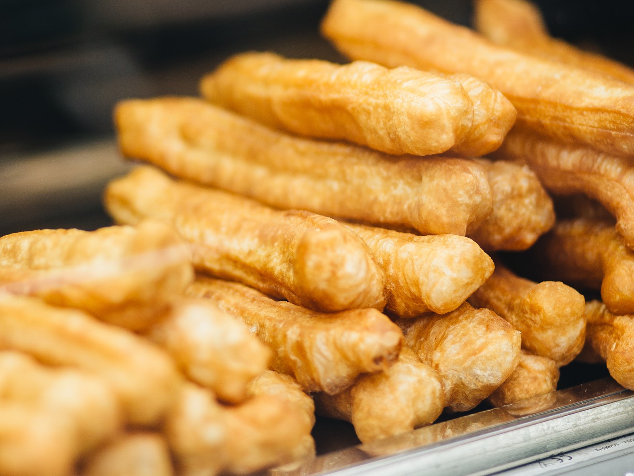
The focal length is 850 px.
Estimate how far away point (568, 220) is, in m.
0.341
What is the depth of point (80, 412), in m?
0.214
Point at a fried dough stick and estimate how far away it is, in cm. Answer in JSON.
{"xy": [301, 168], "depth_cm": 33.3}
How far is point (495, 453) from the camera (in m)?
0.271
